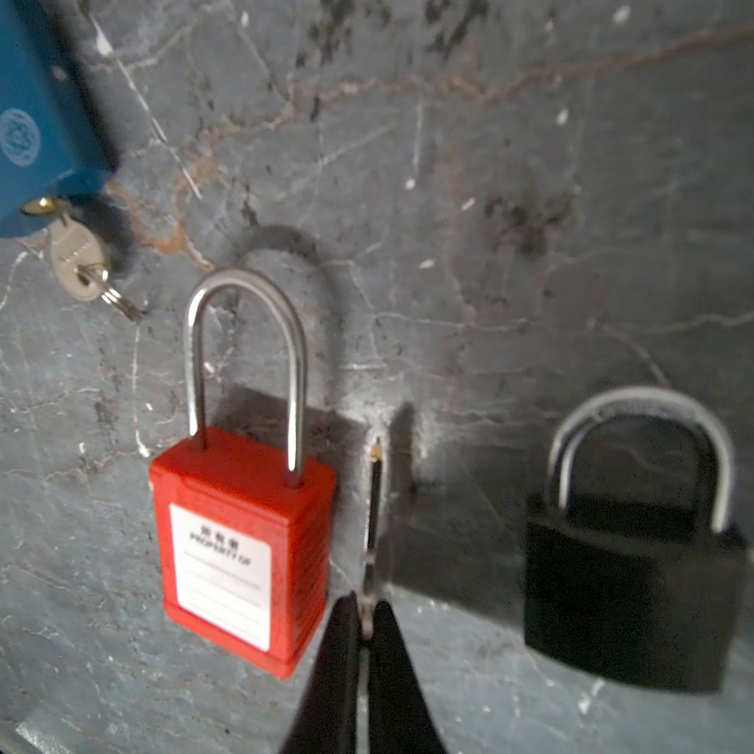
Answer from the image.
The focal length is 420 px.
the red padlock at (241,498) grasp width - 1.6 inches
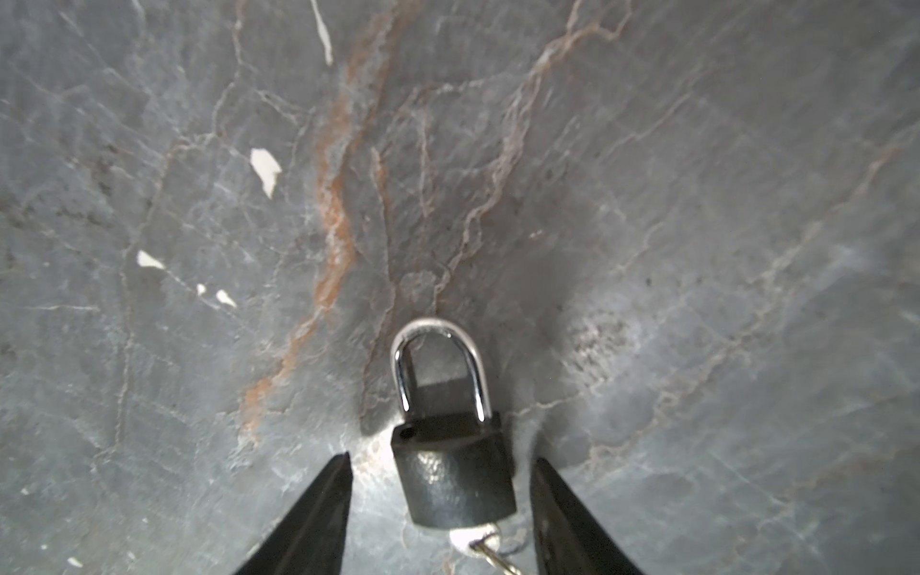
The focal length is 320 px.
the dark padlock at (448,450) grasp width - 1.2 inches
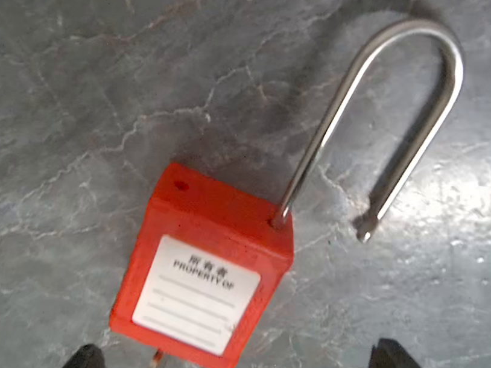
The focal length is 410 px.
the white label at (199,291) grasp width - 1.1 inches
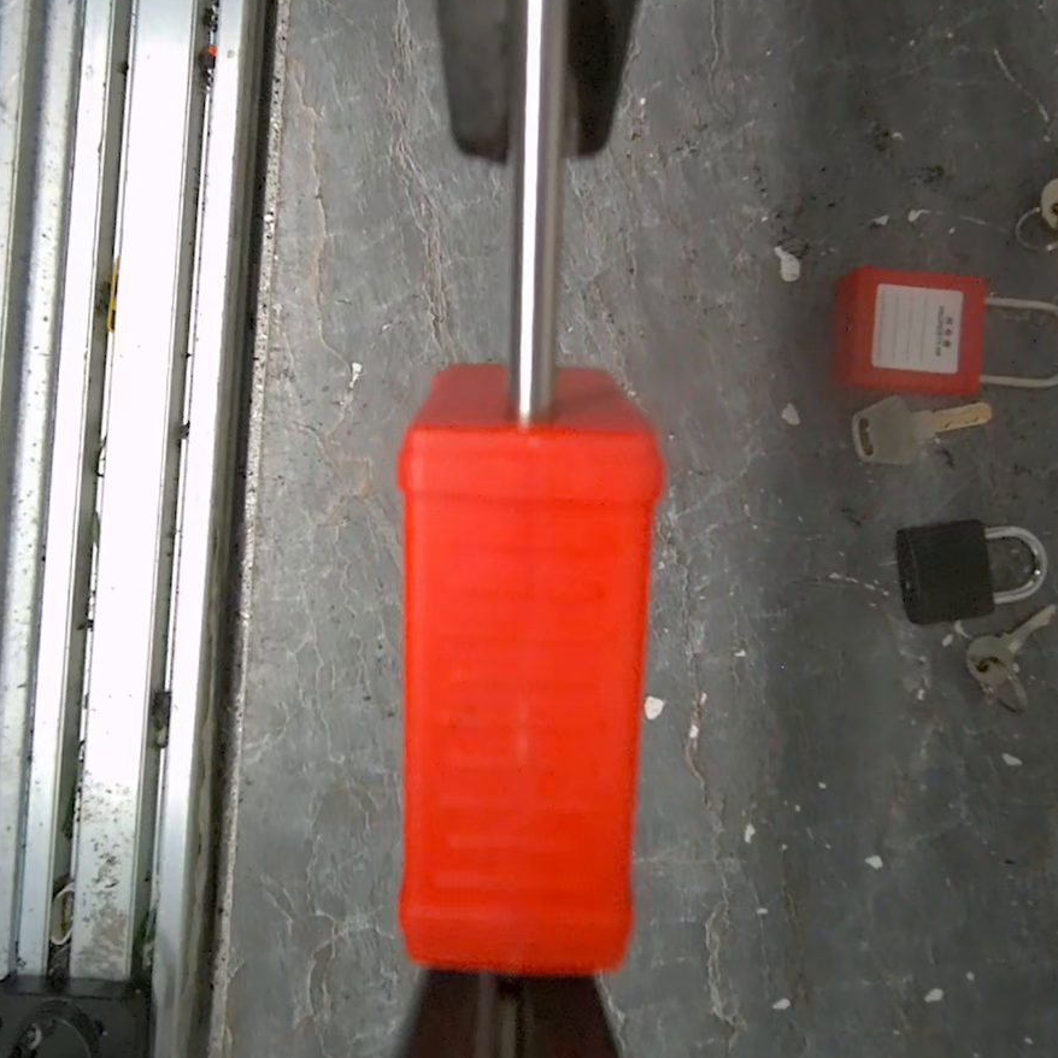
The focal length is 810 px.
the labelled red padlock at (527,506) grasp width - 0.7 inches
